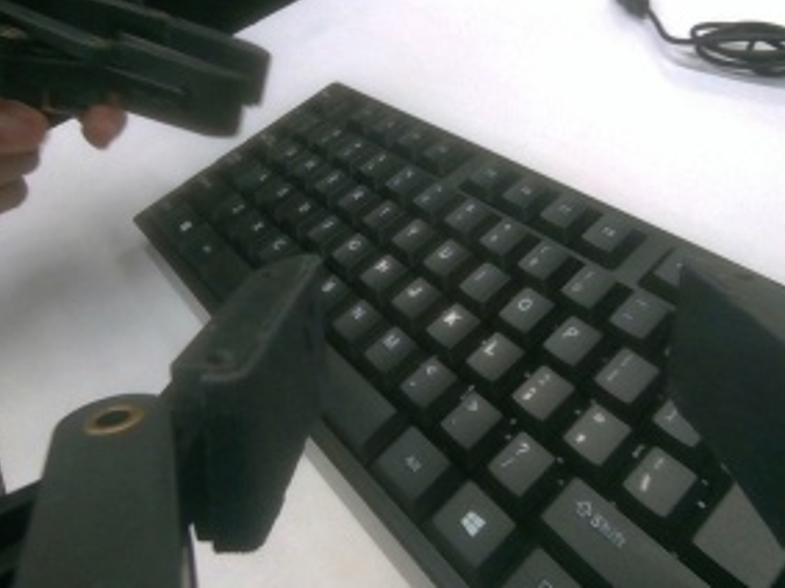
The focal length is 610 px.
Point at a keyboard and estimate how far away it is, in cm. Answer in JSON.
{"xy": [506, 436], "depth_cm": 16.6}
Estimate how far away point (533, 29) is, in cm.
36.3
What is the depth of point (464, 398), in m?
0.18
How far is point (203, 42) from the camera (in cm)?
23.9
